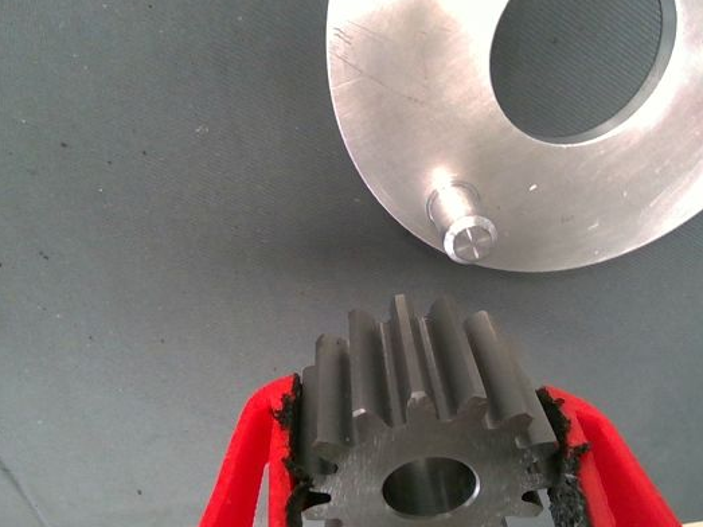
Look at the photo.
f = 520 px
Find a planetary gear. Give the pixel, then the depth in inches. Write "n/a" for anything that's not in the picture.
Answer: <426, 442>, 3.0 inches
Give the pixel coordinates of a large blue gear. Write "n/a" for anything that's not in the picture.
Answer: n/a
